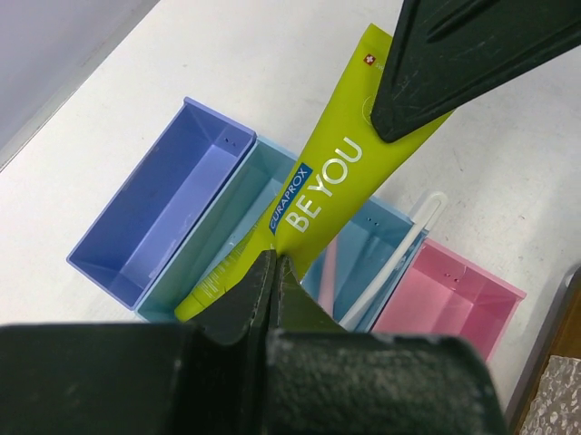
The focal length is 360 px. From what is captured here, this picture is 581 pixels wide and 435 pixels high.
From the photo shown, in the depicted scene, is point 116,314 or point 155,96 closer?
point 116,314

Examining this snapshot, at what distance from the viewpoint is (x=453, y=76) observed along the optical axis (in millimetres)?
115

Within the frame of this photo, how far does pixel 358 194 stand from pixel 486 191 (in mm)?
252

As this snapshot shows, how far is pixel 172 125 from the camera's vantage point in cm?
30.5

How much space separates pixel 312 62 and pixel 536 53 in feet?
1.039

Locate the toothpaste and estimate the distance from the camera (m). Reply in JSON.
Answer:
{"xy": [321, 173], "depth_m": 0.137}

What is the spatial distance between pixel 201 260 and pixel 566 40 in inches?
10.91

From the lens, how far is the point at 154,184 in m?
0.321

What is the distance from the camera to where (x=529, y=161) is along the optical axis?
0.337m

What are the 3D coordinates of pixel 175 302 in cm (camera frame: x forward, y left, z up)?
(31.0, 9.8, -7.0)

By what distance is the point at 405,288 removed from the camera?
31.4 cm

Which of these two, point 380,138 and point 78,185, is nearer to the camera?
point 380,138

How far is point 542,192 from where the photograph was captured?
328 millimetres

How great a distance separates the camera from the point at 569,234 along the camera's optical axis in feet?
1.037

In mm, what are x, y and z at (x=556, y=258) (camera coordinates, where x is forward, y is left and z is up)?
(311, -237, -33)

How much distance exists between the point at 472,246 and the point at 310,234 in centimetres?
23.9

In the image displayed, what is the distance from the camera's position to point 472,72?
0.368 feet

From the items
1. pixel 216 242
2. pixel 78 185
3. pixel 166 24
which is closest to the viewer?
pixel 216 242

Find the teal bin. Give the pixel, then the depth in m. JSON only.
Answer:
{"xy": [228, 231], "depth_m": 0.333}
